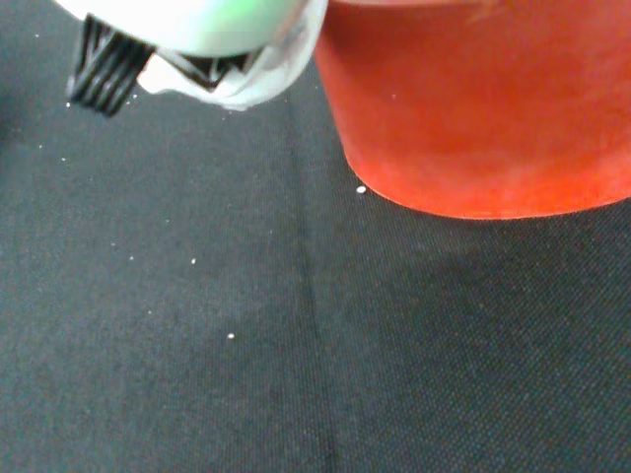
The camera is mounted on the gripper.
> Depth reading at the red stand seen at <484, 109>? (Unit: centimeters) Leave out the unit.
11.1
> Roughly how far is the surface at <64, 272> from the red stand seen at <484, 109> in the actual scene? (Unit: centimeters) Leave out the unit.
11.6
> Kindly provide the distance between the surface at <457, 48> and the surface at <376, 149>. (Unit: centimeters) Leave out the unit.
3.5
> Tell me how far into the scene the surface at <64, 272> sits, measured from the camera. (Unit: centimeters) Leave out the unit.
16.3
> How far do you reckon the surface at <267, 105> is from the surface at <438, 343>? (Unit: centimeters) Leave out the unit.
10.8
> Work out how far the surface at <457, 48> is from the camera's viewpoint. (Unit: centimeters) Leave out the unit.
10.3
